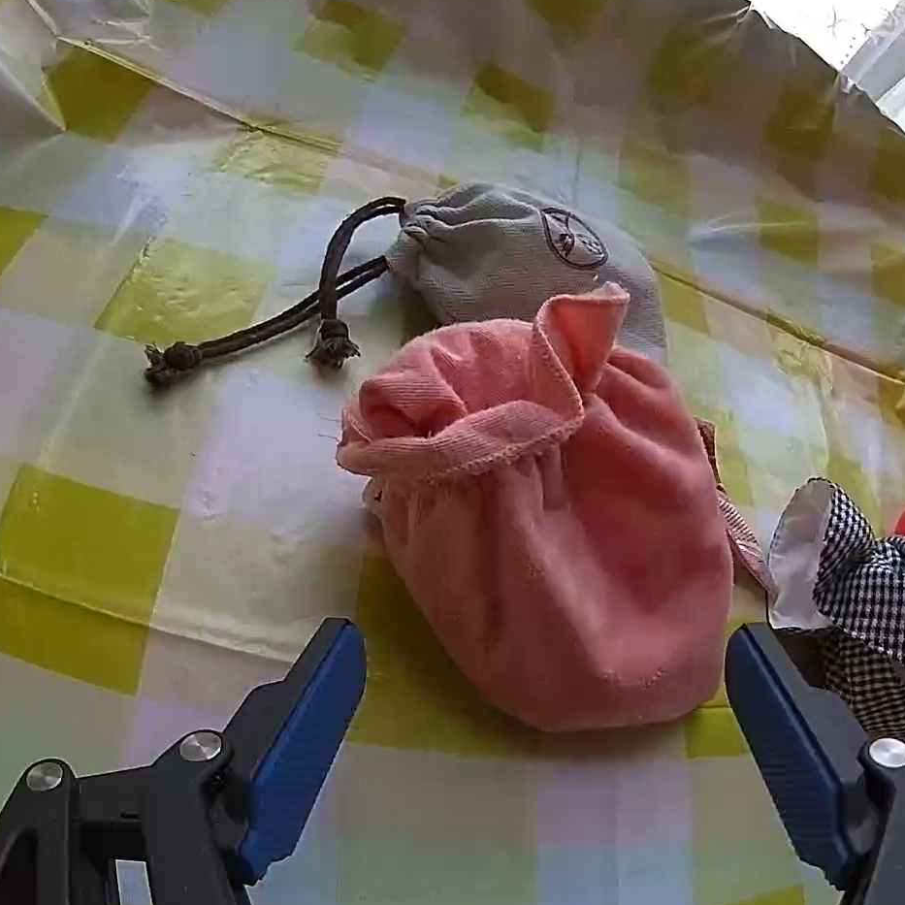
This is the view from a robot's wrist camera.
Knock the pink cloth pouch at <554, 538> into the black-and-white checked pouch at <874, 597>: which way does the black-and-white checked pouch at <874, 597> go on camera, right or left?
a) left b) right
b
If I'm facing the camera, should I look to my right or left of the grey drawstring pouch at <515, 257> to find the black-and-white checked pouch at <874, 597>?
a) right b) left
b
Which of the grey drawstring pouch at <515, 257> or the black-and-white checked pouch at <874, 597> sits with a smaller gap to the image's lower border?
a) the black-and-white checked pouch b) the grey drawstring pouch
a
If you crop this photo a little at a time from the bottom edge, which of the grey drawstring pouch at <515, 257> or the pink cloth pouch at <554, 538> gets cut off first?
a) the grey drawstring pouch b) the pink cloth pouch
b
